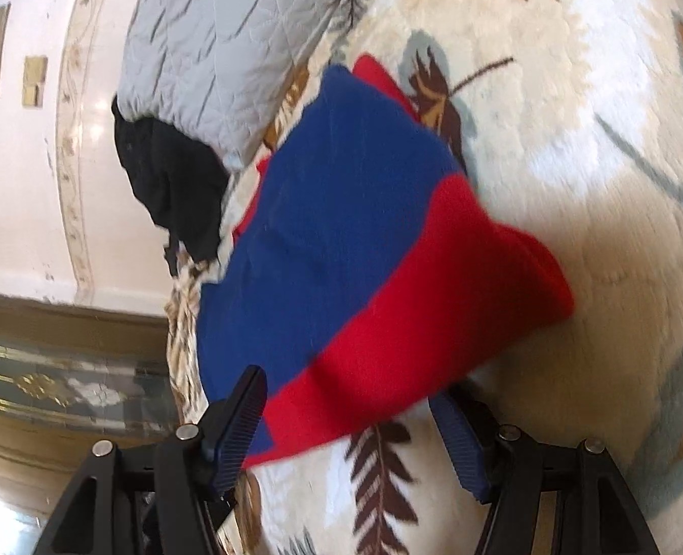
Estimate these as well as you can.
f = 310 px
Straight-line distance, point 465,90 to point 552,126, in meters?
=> 0.06 m.
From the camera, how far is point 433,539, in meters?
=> 0.09 m.
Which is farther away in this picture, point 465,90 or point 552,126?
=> Point 465,90.
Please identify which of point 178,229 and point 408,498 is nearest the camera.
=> Point 408,498.
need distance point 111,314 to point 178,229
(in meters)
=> 0.99 m.
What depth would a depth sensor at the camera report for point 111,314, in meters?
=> 1.17 m.
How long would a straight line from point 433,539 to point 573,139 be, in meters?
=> 0.16 m.
